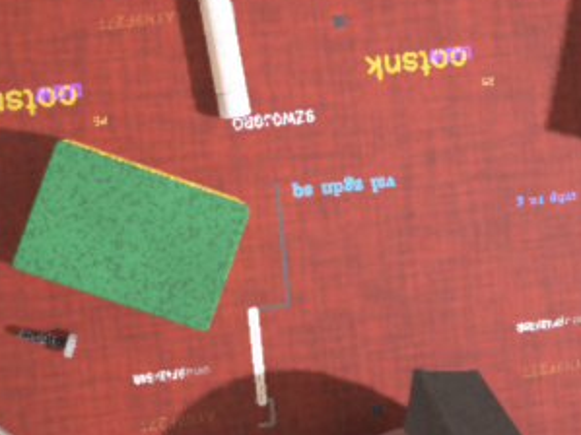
The direct distance between the sponge near column 131, row 234 and the marker near column 214, row 6 works out to 12.4 cm.
The photo places the spot at column 288, row 210 at a depth of 33.4 cm.
The camera's distance to the marker near column 214, row 6 comes out to 29.1 cm.
The spot at column 168, row 4 and the bolt near column 51, row 340 sit about 18.9 cm from each other.
